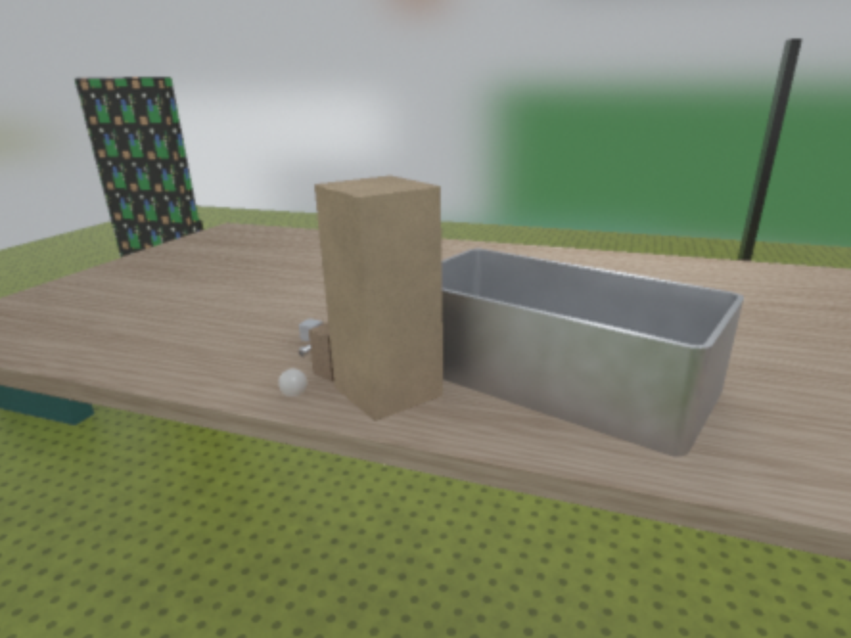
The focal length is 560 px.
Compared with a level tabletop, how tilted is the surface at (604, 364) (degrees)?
90 deg
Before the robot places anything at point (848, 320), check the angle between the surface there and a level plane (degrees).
0 deg
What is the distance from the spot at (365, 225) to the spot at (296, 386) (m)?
0.21 m
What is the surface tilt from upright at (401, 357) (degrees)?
0 deg
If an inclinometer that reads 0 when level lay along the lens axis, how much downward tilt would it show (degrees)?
22 deg
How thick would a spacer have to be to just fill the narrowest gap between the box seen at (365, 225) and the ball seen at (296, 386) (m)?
0.03 m
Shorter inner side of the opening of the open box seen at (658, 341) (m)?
0.16 m
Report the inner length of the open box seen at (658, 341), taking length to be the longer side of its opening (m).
0.33 m
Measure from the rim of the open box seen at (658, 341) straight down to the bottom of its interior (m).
0.11 m
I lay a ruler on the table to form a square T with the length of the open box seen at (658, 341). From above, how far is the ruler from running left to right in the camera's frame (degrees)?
52 deg
